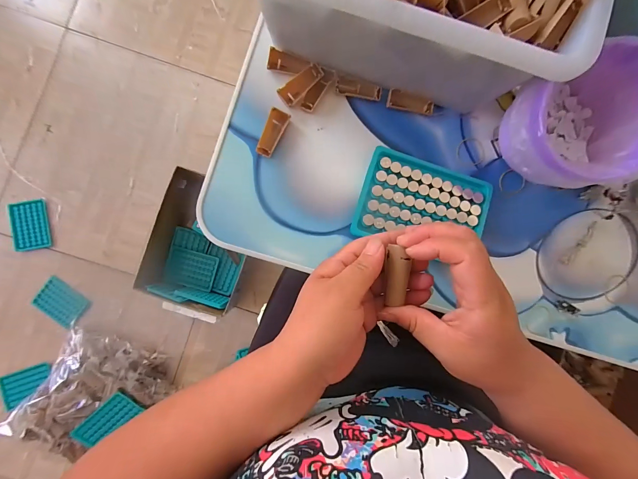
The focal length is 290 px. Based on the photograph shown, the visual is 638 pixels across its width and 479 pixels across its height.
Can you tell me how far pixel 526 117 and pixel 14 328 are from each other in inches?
47.30

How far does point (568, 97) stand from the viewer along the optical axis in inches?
11.60

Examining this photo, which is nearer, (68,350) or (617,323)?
(617,323)

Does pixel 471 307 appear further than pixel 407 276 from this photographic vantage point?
No

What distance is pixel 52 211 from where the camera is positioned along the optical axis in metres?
0.833

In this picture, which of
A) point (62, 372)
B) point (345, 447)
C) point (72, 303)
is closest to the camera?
point (345, 447)

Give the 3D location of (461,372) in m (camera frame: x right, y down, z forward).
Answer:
(0.105, 0.098, 0.211)

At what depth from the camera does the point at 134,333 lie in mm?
791

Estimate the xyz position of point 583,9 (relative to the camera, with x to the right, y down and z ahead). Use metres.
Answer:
(0.200, -0.174, 0.216)

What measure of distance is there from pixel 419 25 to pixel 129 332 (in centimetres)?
93.2

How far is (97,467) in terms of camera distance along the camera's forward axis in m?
0.211

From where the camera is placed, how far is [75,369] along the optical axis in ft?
2.123

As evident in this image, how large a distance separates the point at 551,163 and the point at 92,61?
116.6cm

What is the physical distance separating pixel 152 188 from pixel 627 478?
990 millimetres

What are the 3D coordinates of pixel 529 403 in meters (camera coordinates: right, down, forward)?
(0.150, 0.117, 0.204)

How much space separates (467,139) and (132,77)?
96.8 cm

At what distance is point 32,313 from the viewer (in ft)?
2.606

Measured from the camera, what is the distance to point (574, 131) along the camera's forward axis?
0.287 m

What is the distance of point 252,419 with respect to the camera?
0.622ft

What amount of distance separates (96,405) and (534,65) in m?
0.944

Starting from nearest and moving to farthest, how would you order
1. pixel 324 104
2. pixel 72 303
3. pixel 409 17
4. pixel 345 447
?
pixel 345 447
pixel 409 17
pixel 324 104
pixel 72 303

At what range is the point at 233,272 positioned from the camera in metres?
0.809

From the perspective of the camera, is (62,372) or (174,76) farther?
(174,76)
